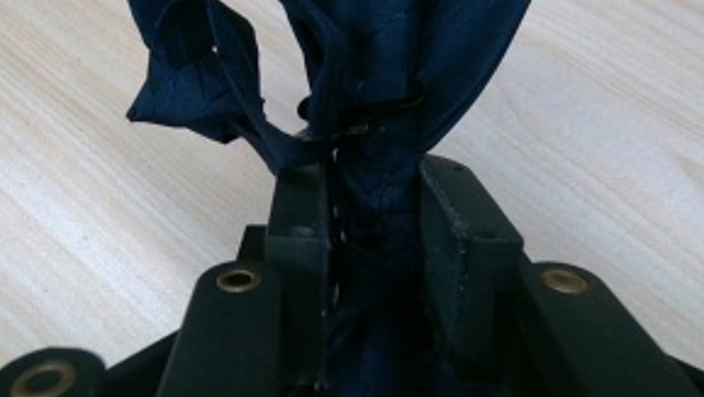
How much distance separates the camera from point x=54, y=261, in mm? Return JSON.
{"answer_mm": 185}
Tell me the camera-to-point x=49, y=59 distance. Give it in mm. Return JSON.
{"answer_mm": 199}
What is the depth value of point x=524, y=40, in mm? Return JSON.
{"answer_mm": 188}
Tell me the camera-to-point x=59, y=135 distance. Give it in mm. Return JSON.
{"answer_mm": 193}
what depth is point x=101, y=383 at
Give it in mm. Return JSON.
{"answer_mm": 58}
